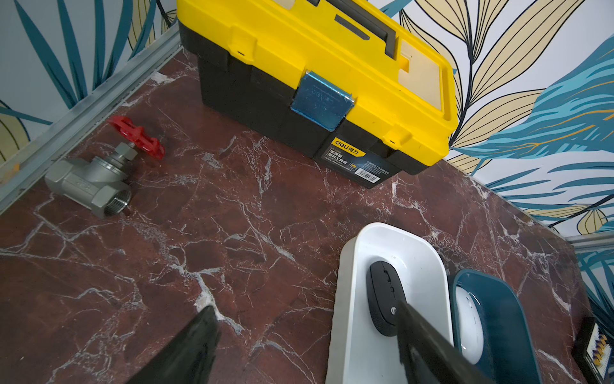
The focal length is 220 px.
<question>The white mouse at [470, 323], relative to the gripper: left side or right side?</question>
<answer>Right.</answer>
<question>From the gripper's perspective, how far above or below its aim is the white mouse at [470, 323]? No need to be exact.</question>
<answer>Down: 10 inches.</answer>
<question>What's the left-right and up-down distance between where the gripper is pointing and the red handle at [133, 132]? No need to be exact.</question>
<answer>Left: 8 inches / up: 1 inch.</answer>
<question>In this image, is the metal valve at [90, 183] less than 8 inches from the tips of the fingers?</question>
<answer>No.</answer>
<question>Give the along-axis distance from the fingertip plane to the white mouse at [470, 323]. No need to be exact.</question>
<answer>Around 6 inches.</answer>
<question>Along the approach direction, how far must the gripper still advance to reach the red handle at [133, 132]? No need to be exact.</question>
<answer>Around 7 inches.</answer>
